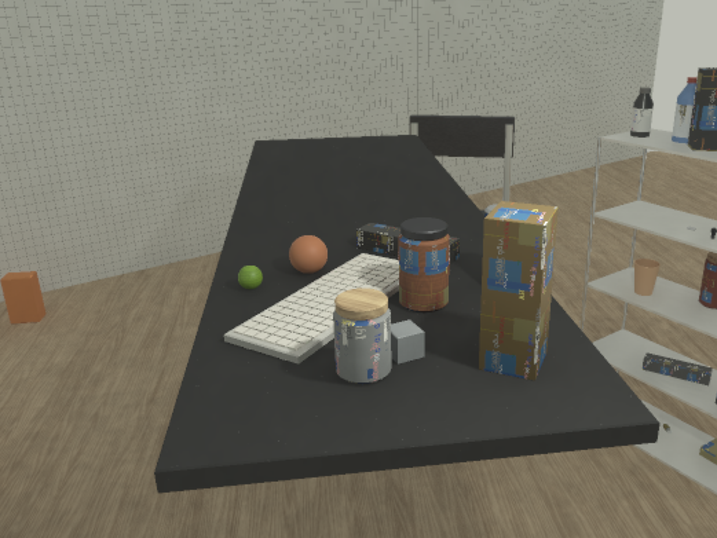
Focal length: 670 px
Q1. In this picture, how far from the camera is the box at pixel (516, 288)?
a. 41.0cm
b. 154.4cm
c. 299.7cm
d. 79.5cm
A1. d.

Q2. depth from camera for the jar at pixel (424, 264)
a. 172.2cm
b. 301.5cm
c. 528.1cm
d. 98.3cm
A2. d.

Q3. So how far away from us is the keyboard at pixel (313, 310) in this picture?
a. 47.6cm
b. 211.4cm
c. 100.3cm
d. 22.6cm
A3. c.

